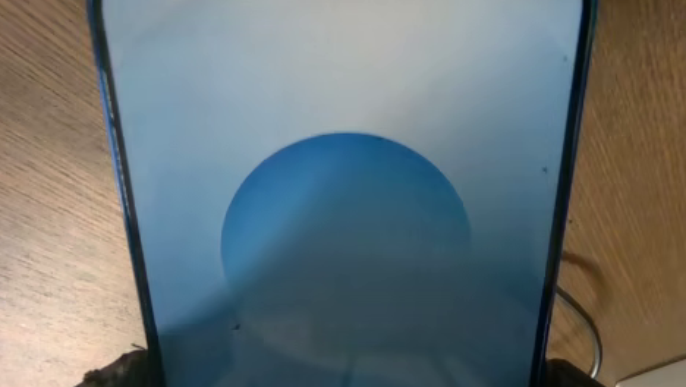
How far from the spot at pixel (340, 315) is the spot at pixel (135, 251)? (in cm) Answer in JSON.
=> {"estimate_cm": 3.7}
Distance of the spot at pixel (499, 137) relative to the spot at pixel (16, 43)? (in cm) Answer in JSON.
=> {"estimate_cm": 12.1}
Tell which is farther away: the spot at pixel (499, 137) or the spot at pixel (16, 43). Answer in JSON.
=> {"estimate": "spot at pixel (16, 43)"}
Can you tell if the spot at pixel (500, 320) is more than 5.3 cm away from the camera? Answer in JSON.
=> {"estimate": true}
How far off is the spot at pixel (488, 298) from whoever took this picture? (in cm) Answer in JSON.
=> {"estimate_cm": 8.2}
